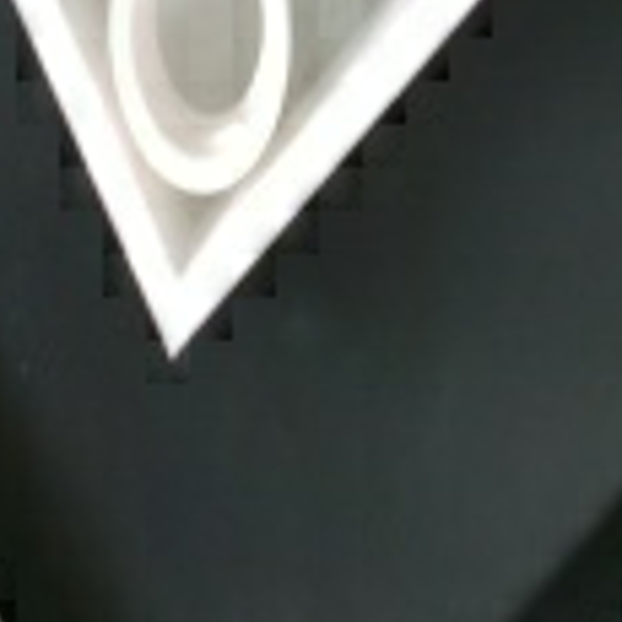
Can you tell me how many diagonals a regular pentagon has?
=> A regular pentagon has five diagonals.
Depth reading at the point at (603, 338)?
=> about 19.5 cm
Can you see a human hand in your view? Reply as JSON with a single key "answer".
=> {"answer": "no"}
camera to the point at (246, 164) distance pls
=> about 15.7 cm
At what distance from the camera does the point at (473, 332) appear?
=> about 19.5 cm
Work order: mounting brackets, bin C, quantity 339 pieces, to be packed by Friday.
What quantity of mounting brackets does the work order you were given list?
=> The work order lists 339 pieces.
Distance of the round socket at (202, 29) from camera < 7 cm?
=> no
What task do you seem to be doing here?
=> The task isn't clear, but it seems to involve a white pointed part with a ring inside it, perhaps for handling or assembly.
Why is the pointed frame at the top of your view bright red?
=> The pointed frame isn't red; it is white.
